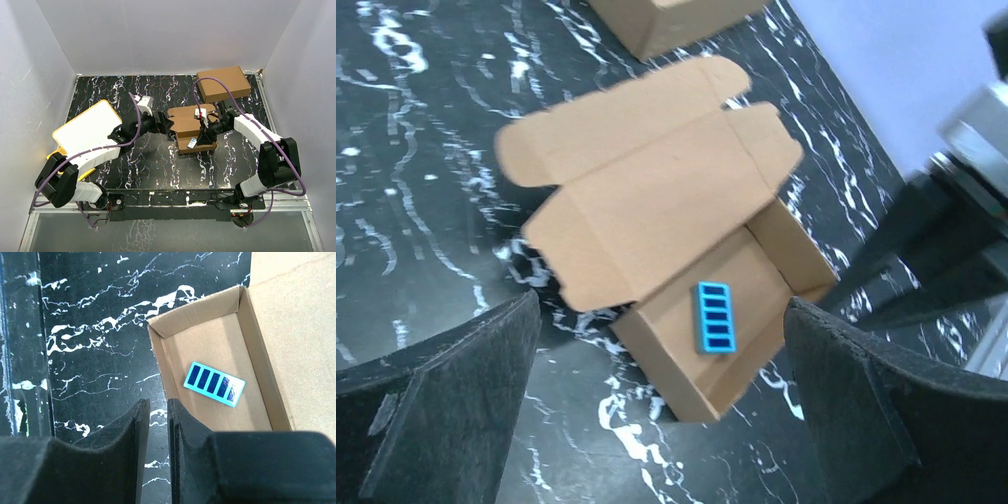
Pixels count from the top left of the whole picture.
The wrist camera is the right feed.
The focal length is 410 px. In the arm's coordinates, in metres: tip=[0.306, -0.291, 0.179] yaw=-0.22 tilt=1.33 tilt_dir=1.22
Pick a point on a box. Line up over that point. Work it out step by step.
Box: at (651, 199)
Where the gripper would land: (551, 370)
Offset right in the picture ~ 0.044 m
Offset up in the picture ~ 0.114 m
Picture right, in the arm's axes = (cos(yaw), sin(yaw)) = (cos(-0.22), sin(-0.22)) = (0.976, -0.218)
Picture up, in the arm's axes = (-sin(yaw), cos(yaw)) = (0.218, 0.976)
Move = offset right * picture right + offset up * picture up = 0.044 * (0.976, -0.218) + 0.114 * (0.218, 0.976) = (0.068, 0.102) m
New position = tip + move = (0.306, -0.291) + (0.068, 0.102) = (0.374, -0.189) m
Length of the move = sqrt(0.068**2 + 0.102**2) = 0.123 m
Lined up already (within 0.02 m)? 0.123 >= 0.02, so no
